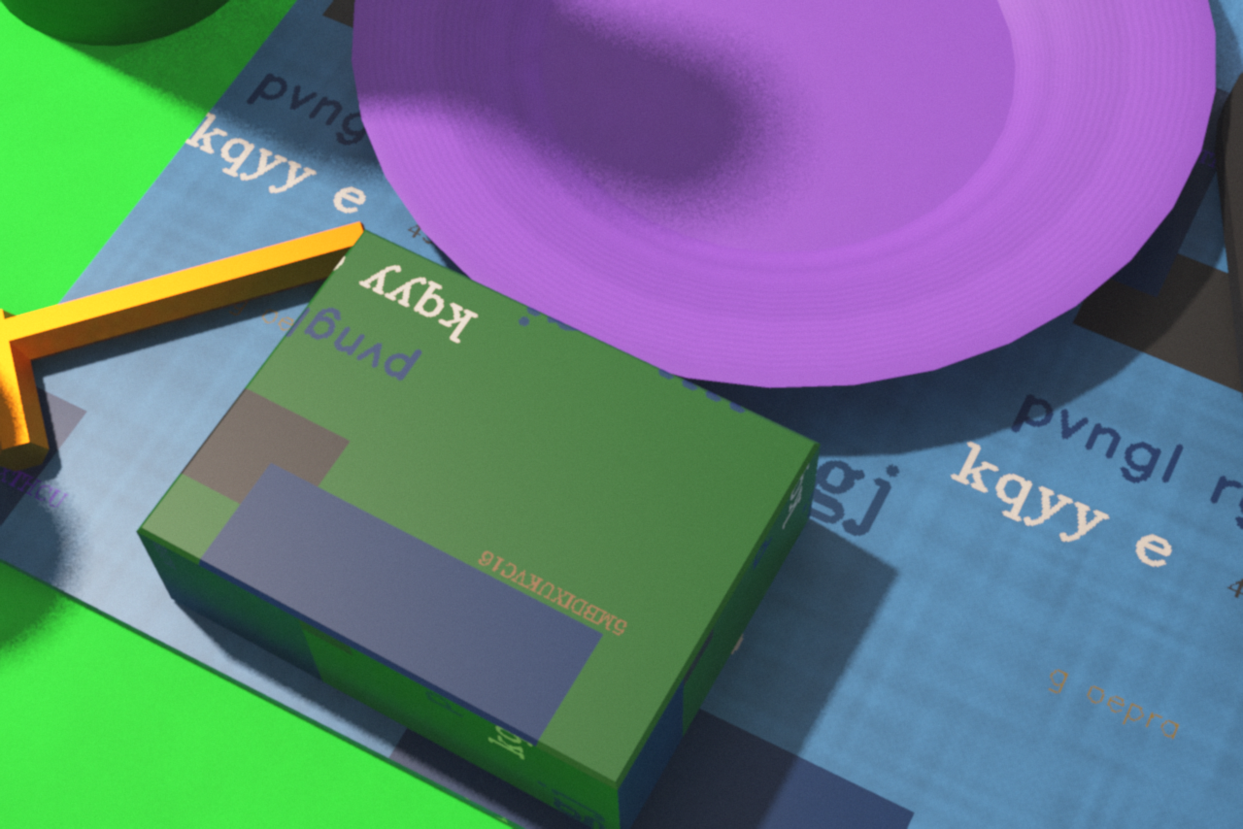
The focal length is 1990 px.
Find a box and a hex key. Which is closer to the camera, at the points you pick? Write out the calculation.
Box: at (487, 527), depth ≈ 31.8 cm
Hex key: at (141, 315), depth ≈ 36.5 cm
Depths: 31.8 < 36.5
Answer: box
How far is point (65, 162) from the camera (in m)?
0.393
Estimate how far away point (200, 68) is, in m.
0.404
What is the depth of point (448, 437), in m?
0.326
